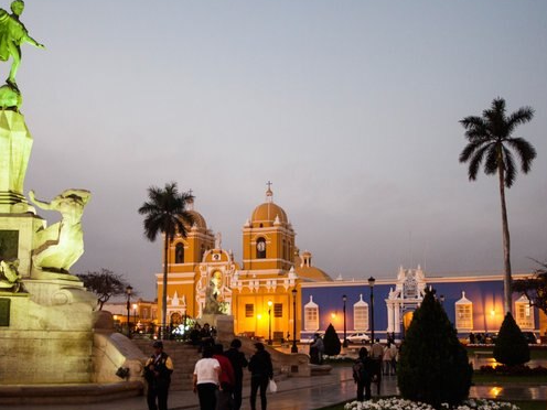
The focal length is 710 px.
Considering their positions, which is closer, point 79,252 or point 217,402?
point 217,402

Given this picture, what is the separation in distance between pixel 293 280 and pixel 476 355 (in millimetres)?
34442

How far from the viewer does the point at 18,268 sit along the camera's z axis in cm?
1699

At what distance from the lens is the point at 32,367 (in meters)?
16.0

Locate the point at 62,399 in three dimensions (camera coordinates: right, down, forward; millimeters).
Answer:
(-4148, 3822, 13651)

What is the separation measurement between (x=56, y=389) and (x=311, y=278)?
2414 inches

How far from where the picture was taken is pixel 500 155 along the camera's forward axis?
3666 cm

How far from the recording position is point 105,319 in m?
17.4

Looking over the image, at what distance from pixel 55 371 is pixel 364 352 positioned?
7134mm

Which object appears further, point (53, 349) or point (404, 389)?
point (53, 349)

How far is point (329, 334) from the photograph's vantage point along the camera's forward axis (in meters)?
38.6

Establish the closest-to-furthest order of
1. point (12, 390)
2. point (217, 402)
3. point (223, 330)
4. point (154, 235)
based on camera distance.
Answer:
point (217, 402) < point (12, 390) < point (223, 330) < point (154, 235)

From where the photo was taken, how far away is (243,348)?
91.3ft

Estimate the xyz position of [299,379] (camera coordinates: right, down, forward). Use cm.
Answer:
(88, 611, 2483)

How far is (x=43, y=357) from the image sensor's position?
16.2m

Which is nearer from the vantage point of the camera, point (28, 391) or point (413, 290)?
point (28, 391)

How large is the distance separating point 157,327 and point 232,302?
2657cm

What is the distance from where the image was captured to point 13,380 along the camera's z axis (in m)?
15.7

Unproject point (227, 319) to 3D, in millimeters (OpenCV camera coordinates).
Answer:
(-1844, 4553, 28165)

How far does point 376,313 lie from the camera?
6284cm

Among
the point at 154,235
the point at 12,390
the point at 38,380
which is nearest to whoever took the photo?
the point at 12,390

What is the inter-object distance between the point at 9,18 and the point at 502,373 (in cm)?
2039

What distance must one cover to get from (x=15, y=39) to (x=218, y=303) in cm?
1529
